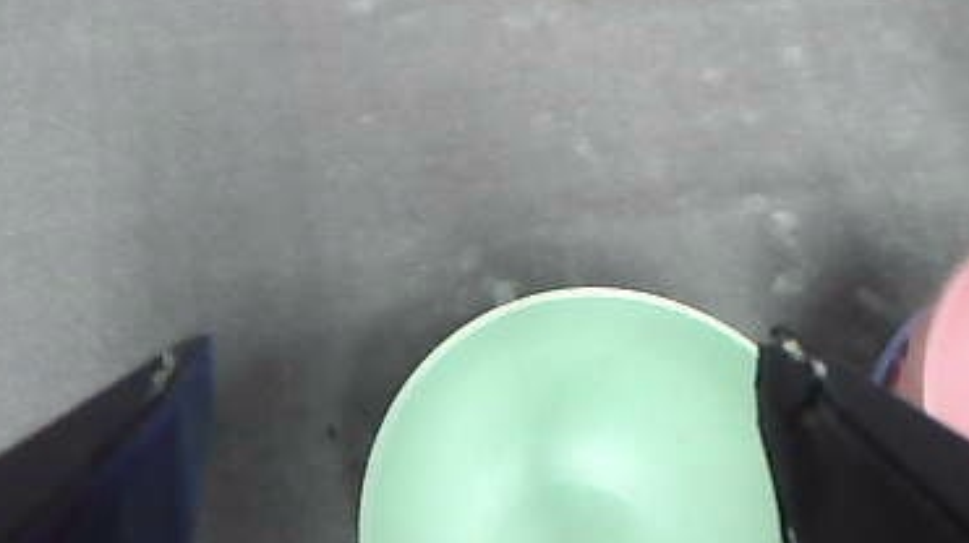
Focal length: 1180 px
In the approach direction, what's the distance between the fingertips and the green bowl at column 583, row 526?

Around 0.220 meters.

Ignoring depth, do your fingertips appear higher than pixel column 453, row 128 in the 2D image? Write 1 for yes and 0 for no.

0.

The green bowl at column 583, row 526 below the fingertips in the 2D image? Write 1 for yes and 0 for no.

1.

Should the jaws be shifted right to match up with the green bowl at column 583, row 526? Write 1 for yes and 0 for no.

1

